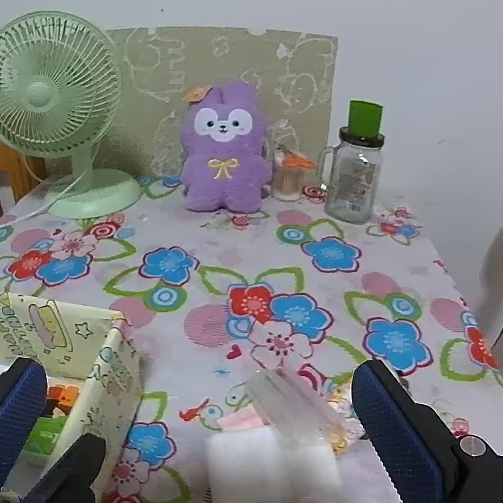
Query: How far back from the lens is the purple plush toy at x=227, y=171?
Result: around 579 millimeters
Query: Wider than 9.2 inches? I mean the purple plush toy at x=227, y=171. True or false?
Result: false
